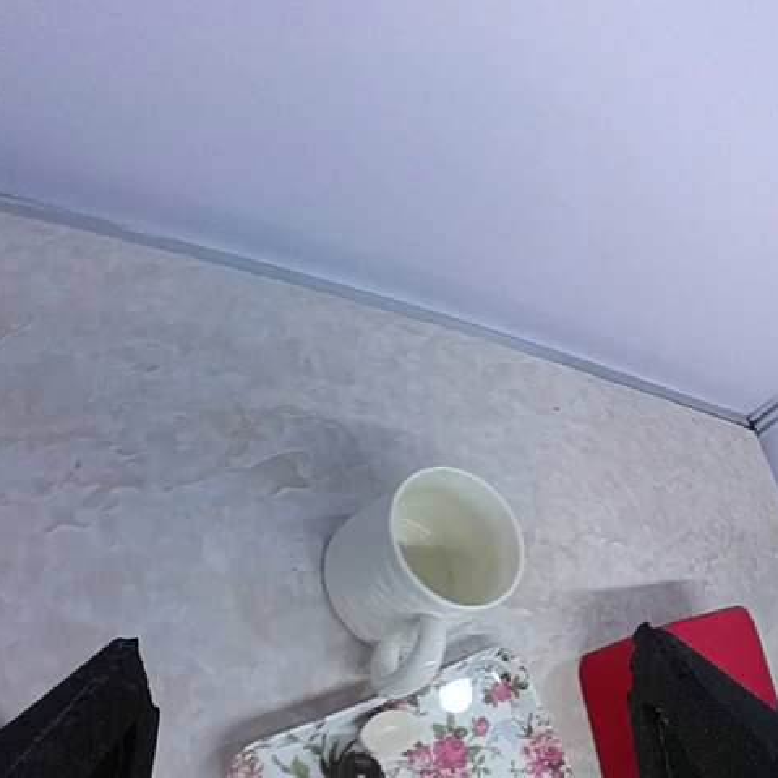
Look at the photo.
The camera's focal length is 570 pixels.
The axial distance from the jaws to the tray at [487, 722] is 13.8cm.
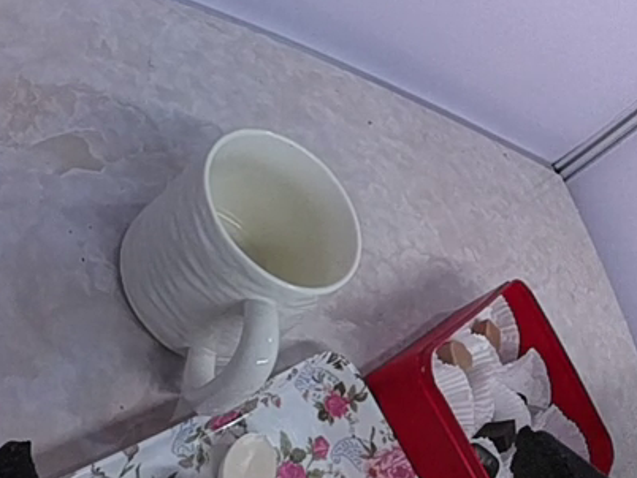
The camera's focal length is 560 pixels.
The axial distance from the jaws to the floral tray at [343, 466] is 13.2cm.
